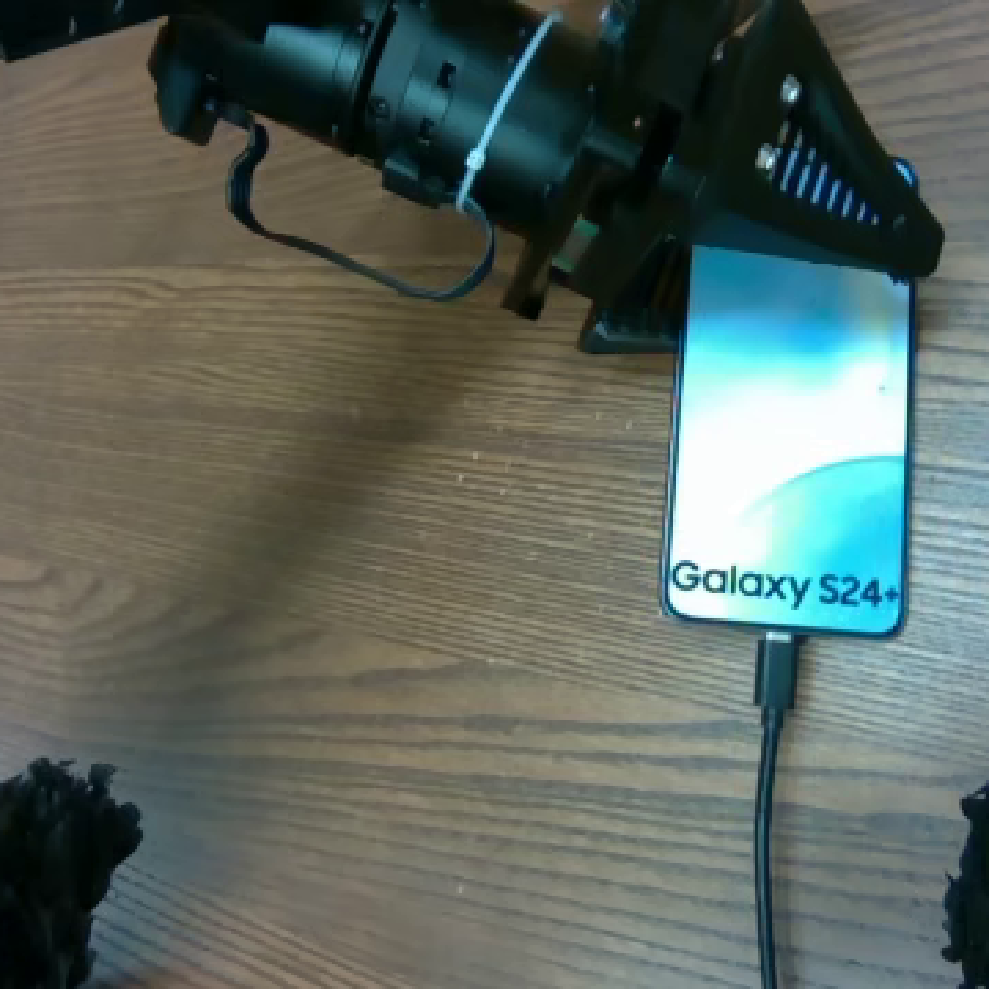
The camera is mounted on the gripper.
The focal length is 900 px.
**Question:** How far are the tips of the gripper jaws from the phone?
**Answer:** 224 mm.

